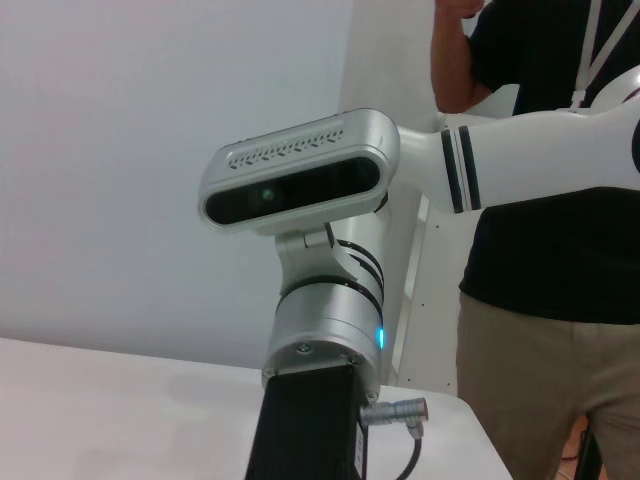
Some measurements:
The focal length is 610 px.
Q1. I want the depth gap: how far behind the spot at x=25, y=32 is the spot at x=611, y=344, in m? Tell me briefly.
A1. 0.164 m more distance.

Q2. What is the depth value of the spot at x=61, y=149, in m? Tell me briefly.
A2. The camera is 0.654 m from the spot at x=61, y=149.

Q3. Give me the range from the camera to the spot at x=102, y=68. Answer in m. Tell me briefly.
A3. Maybe 0.638 m.

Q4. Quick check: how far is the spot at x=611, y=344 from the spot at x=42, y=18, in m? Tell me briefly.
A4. About 0.758 m, straight-line.

